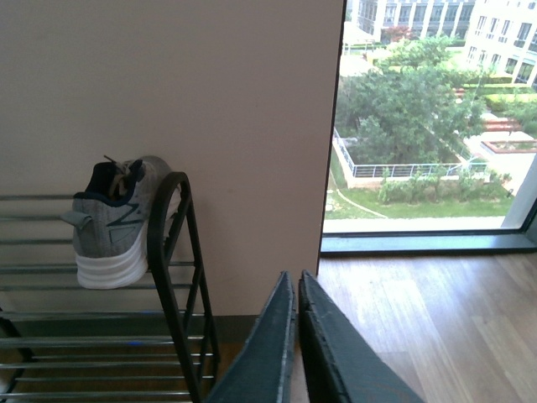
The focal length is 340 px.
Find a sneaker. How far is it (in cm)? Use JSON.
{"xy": [109, 217], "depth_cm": 35.6}
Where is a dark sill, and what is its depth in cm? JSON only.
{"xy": [375, 243], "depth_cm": 119.0}
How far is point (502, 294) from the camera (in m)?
1.022
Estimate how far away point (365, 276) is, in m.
1.089
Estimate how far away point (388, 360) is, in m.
0.840
